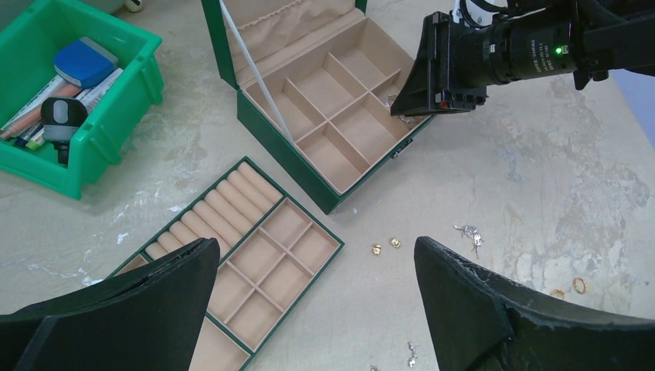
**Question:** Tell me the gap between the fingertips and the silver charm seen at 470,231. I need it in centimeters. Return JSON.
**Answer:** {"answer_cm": 36.7}

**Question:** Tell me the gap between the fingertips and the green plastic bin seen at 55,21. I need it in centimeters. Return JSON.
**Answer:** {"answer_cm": 39.9}

